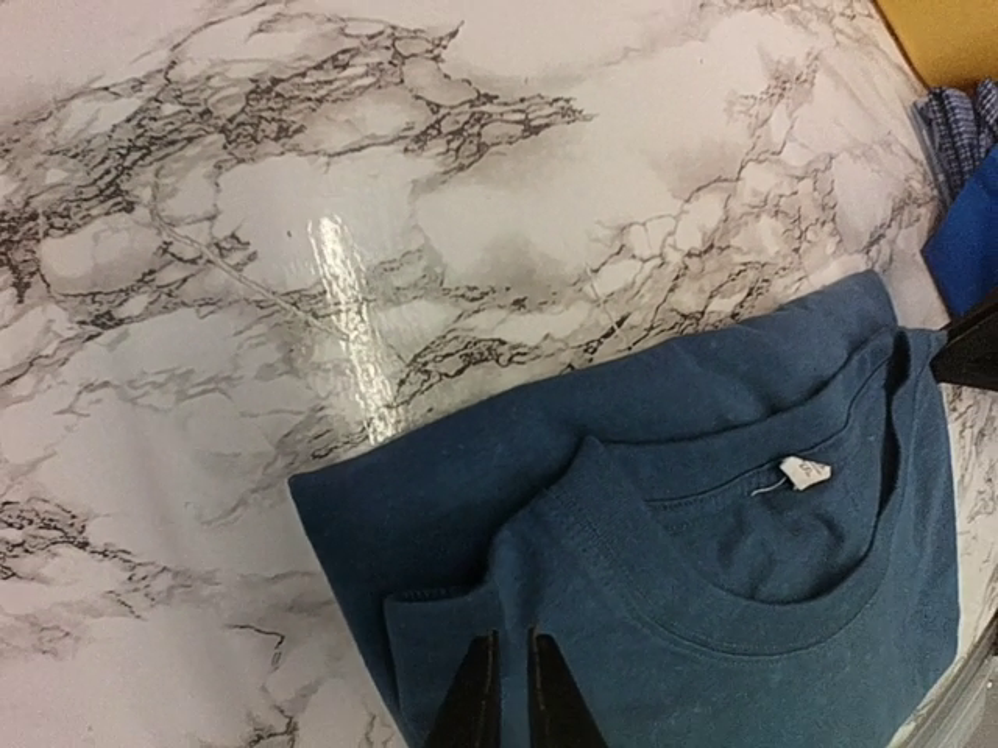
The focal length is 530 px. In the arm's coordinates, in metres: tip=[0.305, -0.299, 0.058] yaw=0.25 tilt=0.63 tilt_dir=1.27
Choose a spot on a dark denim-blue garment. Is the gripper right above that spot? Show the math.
Dark denim-blue garment: at (608, 505)
Spot straight below the gripper: (476, 618)
Error right in the picture: about 0.035 m
Error up in the picture: about 0.025 m
Picture right, in the arm's axes = (cos(yaw), sin(yaw)) = (cos(0.25), sin(0.25)) = (0.969, 0.247)
Picture up, in the arm's axes = (-sin(yaw), cos(yaw)) = (-0.247, 0.969)
Move = error right * picture right + error up * picture up = 0.035 * (0.969, 0.247) + 0.025 * (-0.247, 0.969) = (0.028, 0.033) m
Target = tip + move = (0.305, -0.299) + (0.028, 0.033) = (0.333, -0.266) m
Distance to move = sqrt(0.028^2 + 0.033^2) = 0.043 m
Lined up (within 0.02 m)? 0.043 >= 0.02, so no
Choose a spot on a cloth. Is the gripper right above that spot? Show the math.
Cloth: at (951, 248)
Spot straight below the gripper: (476, 618)
Error right in the picture: about 0.308 m
Error up in the picture: about 0.146 m
Picture right, in the arm's axes = (cos(yaw), sin(yaw)) = (cos(0.25), sin(0.25)) = (0.969, 0.247)
Picture up, in the arm's axes = (-sin(yaw), cos(yaw)) = (-0.247, 0.969)
Move = error right * picture right + error up * picture up = 0.308 * (0.969, 0.247) + 0.146 * (-0.247, 0.969) = (0.262, 0.218) m
Target = tip + move = (0.305, -0.299) + (0.262, 0.218) = (0.567, -0.081) m
Distance to move = sqrt(0.262^2 + 0.218^2) = 0.341 m
Lined up (within 0.02 m)? 0.341 >= 0.02, so no
